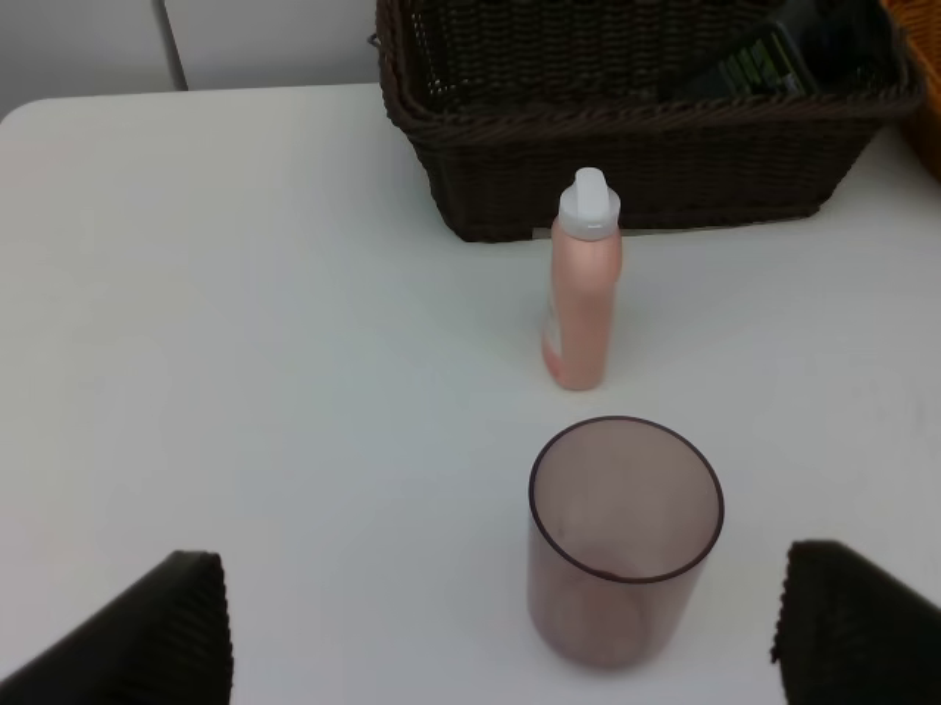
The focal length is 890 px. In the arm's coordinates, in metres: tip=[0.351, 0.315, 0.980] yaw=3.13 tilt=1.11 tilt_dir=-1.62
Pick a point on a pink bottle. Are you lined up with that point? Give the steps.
Pink bottle: pixel (585, 235)
Going straight down, the gripper lands: below the image
Gap right in the image ≈ 0.060 m
Gap up in the image ≈ 0.249 m
Image right, in the arm's axes = (cos(yaw), sin(yaw)) = (cos(3.13), sin(3.13)) = (-1.000, 0.012)
Image up, in the arm's axes = (-sin(yaw), cos(yaw)) = (-0.012, -1.000)
Move = gap right × image right + gap up × image up = 0.060 × (-1.000, 0.012) + 0.249 × (-0.012, -1.000) = (-0.063, -0.248) m
Target = tip + move = (0.351, 0.315) + (-0.063, -0.248) = (0.288, 0.067) m
Distance to move = √((-0.063)² + (-0.248)²) = 0.256 m
Lined up (within 0.02 m)? 0.256 ≥ 0.02, so no
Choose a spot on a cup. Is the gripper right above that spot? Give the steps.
Cup: pixel (625, 498)
Going straight down, the gripper lands: below the image
Gap right in the image ≈ 0.074 m
Gap up in the image ≈ 0.138 m
Image right, in the arm's axes = (cos(yaw), sin(yaw)) = (cos(3.13), sin(3.13)) = (-1.000, 0.012)
Image up, in the arm's axes = (-sin(yaw), cos(yaw)) = (-0.012, -1.000)
Move = gap right × image right + gap up × image up = 0.074 × (-1.000, 0.012) + 0.138 × (-0.012, -1.000) = (-0.076, -0.137) m
Target = tip + move = (0.351, 0.315) + (-0.076, -0.137) = (0.275, 0.178) m
Distance to move = √((-0.076)² + (-0.137)²) = 0.157 m
Lined up (within 0.02 m)? 0.157 ≥ 0.02, so no
